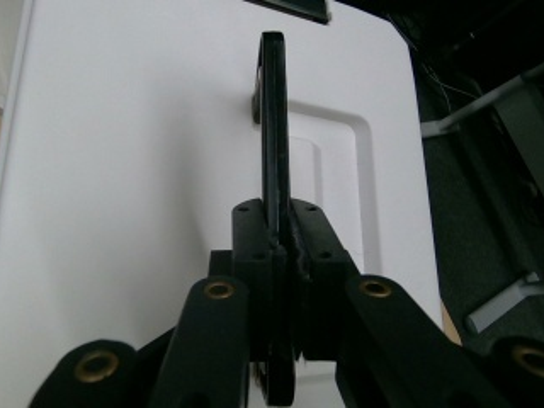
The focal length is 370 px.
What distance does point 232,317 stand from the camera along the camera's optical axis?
6.3 centimetres

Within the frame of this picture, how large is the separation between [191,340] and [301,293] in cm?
3.0

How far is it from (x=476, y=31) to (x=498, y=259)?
0.99 m

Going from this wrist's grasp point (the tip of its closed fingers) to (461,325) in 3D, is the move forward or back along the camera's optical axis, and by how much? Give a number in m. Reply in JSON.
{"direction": "forward", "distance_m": 1.238}

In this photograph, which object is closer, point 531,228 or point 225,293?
point 225,293

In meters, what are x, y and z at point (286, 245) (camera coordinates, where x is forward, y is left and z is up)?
(0.101, -0.004, -0.011)

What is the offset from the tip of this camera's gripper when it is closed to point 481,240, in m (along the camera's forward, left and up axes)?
(1.443, -0.843, -0.139)

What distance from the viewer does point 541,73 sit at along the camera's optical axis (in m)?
1.31

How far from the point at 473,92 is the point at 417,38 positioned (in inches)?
14.51

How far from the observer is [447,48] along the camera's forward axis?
1.71 metres

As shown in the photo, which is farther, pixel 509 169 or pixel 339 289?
pixel 509 169

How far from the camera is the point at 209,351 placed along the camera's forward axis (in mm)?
56

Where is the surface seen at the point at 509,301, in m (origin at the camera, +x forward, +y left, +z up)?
(1.479, -0.902, -0.374)

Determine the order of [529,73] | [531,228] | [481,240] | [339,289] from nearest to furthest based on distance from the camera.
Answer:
[339,289] → [529,73] → [481,240] → [531,228]

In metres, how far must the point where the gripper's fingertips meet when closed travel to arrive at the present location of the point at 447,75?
1.95

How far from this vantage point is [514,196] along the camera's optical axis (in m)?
1.76

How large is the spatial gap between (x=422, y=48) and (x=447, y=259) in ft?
3.15

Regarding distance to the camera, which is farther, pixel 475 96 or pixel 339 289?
pixel 475 96

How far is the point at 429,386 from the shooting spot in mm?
51

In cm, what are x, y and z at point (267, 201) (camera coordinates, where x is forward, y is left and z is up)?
(10.7, 0.1, 0.1)

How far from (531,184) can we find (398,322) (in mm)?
2062

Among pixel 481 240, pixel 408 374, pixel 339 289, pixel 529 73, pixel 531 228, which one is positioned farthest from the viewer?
pixel 531 228

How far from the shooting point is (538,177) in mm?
1429

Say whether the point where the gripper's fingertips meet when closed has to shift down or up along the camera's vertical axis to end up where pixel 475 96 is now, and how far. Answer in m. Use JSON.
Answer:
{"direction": "up", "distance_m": 0.510}

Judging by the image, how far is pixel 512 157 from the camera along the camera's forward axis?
1.80 meters

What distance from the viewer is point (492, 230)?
1608 millimetres
